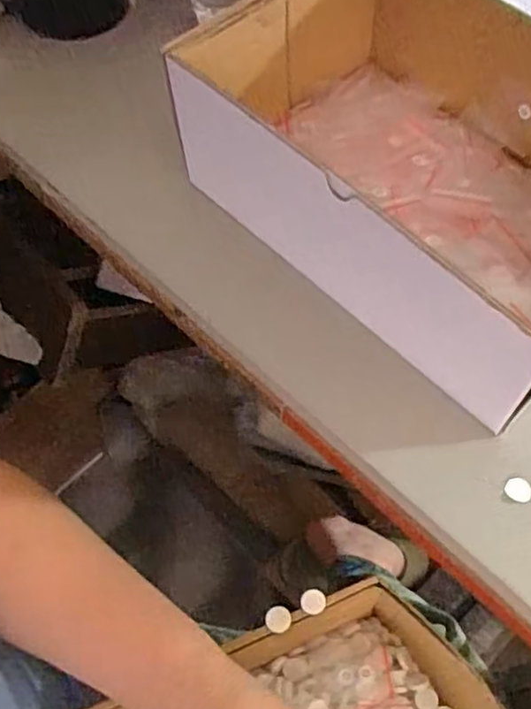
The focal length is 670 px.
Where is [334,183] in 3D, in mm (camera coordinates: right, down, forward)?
(39, -90, 364)

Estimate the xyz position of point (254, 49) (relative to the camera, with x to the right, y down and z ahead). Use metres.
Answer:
(-0.004, -0.196, 0.453)

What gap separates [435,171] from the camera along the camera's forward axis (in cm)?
47.0

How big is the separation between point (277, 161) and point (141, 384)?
73.0cm

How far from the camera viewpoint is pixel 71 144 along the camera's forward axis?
0.66m

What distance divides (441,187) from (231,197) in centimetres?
14.2

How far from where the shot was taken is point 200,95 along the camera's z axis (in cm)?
40.6

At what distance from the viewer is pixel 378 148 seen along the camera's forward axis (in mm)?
481

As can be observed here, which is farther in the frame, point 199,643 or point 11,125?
point 11,125

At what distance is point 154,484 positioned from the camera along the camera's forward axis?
3.713 feet

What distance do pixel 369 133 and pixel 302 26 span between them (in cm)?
8.3

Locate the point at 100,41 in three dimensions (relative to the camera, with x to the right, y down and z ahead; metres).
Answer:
(-0.135, -0.259, 0.594)

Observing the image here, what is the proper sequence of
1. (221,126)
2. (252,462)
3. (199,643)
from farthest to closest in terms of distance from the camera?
(252,462), (221,126), (199,643)

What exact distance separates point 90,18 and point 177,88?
229mm

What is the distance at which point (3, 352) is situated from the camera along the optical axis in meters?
0.91

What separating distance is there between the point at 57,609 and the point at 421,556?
0.61 meters

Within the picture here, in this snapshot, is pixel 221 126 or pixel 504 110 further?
pixel 504 110

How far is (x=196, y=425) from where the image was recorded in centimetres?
109.1

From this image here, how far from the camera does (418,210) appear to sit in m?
0.45

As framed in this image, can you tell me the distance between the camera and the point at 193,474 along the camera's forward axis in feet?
3.65

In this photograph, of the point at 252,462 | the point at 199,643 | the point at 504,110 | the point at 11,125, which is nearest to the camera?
the point at 199,643

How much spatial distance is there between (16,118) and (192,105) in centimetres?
28.9

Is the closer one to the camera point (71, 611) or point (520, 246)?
point (71, 611)
